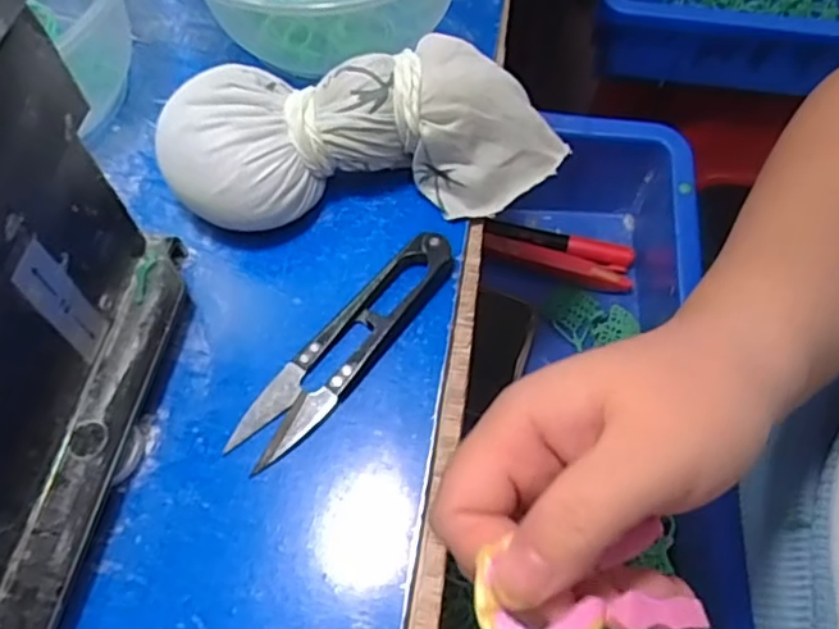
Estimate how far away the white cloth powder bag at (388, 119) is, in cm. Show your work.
Edges: (157, 166), (563, 142)
Actual size ≈ 15.3 cm
Apparent size = sqrt((563 - 157)^2 + (166 - 142)^2) = 407 px
Focal length ≈ 720 px
Depth = focal length * actual size / apparent size = 720 * 15.3 / 407 = 27.1 cm
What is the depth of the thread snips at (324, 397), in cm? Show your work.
Edges: (450, 244), (253, 471)
Actual size ≈ 10.5 cm
Apparent size = sqrt((450 - 253)^2 + (471 - 244)^2) = 301 px
Depth = focal length * actual size / apparent size = 720 * 10.5 / 301 = 25.1 cm
